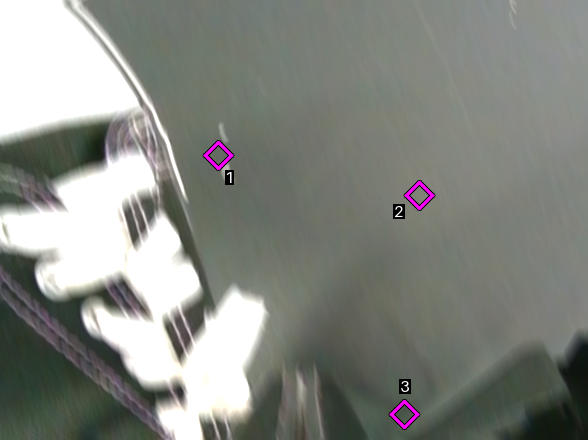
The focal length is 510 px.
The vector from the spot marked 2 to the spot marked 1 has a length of 0.12 meters.
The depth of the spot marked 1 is 0.21 meters.
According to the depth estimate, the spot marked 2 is 0.28 meters from the camera.
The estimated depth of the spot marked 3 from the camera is 0.25 meters.
